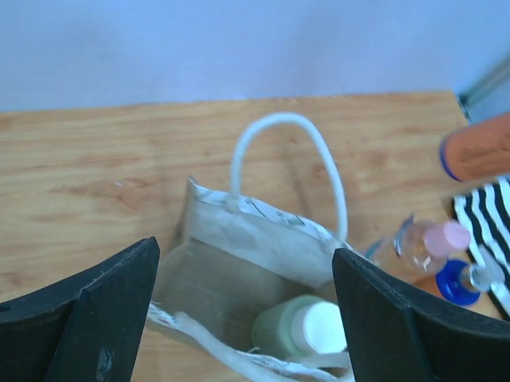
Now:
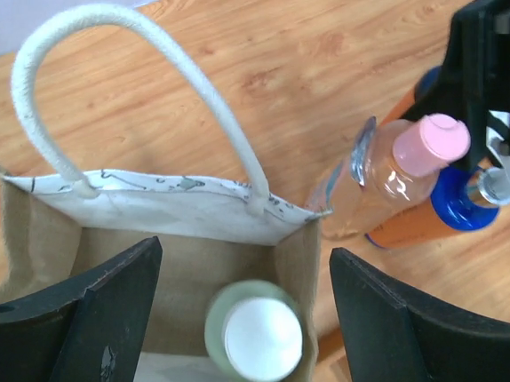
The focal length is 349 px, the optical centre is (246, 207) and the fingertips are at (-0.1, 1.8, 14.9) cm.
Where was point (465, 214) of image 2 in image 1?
[455, 293]
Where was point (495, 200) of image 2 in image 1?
[478, 286]
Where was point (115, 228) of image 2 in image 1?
[206, 243]
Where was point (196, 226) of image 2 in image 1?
[267, 256]
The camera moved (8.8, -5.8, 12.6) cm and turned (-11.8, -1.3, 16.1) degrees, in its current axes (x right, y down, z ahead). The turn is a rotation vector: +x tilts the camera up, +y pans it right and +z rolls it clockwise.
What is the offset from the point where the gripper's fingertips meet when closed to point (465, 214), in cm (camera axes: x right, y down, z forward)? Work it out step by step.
Match in image 1: (455, 293)
Lens distortion: small
Corrected for the turn = (455, 293) rotated by (11.8, 1.3, -16.1) degrees = (469, 159)
Disparity in y = 159 − 214 = -55 px
Pixels from centre = 159 − 207 = -48 px
Depth = (focal length × move down − pixels from centre × move ahead) ÷ disparity = (349 × (-5.8) − (-48) × 12.6) ÷ (-55) = (-2024.2 − (-604.8)) ÷ (-55) = -1419.4 ÷ (-55) = 25.8 cm
Right of the camera ≈ 16.4 cm
Down from the camera ≈ 0.5 cm
From the fingertips = (right, down, depth) − fingertips = (16.4, 0.5, 25.8) − (-0.1, 1.8, 14.9) = (16.5, -1.3, 10.9) cm
Between the fingers? no
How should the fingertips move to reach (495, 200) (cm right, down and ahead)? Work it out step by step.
Match in image 1: (478, 286)
Lens distortion: small
Corrected for the turn = (478, 286) rotated by (11.8, 1.3, -16.1) degrees = (491, 146)
Disparity in y = 146 − 200 = -54 px
Pixels from centre = 146 − 207 = -61 px
Depth = (focal length × move down − pixels from centre × move ahead) ÷ disparity = (349 × (-5.8) − (-61) × 12.6) ÷ (-54) = (-2024.2 − (-768.6)) ÷ (-54) = -1255.6 ÷ (-54) = 23.3 cm
Right of the camera ≈ 16.9 cm
Down from the camera ≈ -0.5 cm
From the fingertips = (right, down, depth) − fingertips = (16.9, -0.5, 23.3) − (-0.1, 1.8, 14.9) = (17.0, -2.3, 8.4) cm
Between the fingers? no
